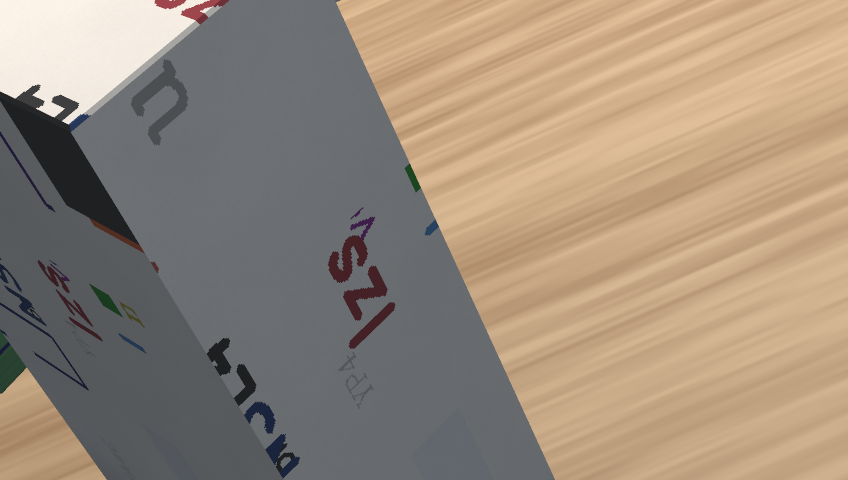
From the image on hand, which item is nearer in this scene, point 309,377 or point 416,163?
point 309,377

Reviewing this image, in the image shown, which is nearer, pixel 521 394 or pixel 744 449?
pixel 744 449

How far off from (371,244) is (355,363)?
27mm

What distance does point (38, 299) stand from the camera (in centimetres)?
43.1

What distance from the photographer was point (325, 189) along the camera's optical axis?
36.2 centimetres

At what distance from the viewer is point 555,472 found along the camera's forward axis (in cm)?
49.0

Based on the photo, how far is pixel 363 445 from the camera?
0.393m

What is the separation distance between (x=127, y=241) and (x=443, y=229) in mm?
250

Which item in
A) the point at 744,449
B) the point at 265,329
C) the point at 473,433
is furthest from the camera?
the point at 744,449

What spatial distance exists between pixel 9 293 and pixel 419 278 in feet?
0.397

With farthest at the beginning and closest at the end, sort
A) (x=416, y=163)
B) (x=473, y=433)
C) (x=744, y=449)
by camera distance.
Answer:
1. (x=416, y=163)
2. (x=744, y=449)
3. (x=473, y=433)

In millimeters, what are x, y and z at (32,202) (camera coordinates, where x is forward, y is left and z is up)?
(371, 81, 8)

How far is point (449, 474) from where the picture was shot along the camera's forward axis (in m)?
0.415

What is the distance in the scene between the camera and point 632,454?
0.485 metres

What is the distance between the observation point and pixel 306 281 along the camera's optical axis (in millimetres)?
366

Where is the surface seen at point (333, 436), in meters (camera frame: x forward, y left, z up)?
(0.385, 0.020, -0.042)

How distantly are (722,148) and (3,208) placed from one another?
254mm

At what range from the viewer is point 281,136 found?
35.0 cm

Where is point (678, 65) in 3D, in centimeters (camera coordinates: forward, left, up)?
(60.2, -8.6, 5.9)

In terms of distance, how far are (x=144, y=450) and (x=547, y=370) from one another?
12.3 centimetres

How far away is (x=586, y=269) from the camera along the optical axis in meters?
0.544

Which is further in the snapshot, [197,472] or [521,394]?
[521,394]

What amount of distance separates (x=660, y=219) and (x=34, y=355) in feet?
0.637
